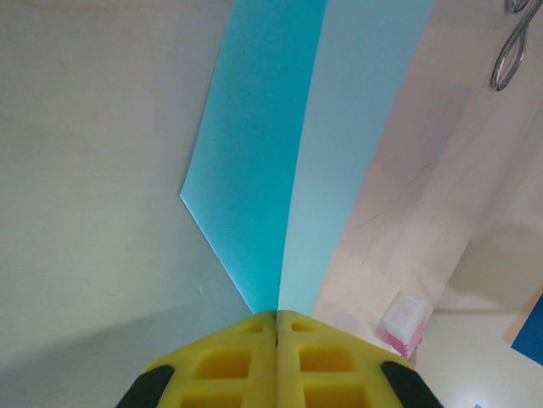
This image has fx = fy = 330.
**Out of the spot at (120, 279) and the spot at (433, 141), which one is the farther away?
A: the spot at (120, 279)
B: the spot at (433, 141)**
B

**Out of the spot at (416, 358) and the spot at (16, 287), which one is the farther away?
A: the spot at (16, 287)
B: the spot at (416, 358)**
B

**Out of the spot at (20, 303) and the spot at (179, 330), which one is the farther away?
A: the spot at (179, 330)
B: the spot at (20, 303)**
A

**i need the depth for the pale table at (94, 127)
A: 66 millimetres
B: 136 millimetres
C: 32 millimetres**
A

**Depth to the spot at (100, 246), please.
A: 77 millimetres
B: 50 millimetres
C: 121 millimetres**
A

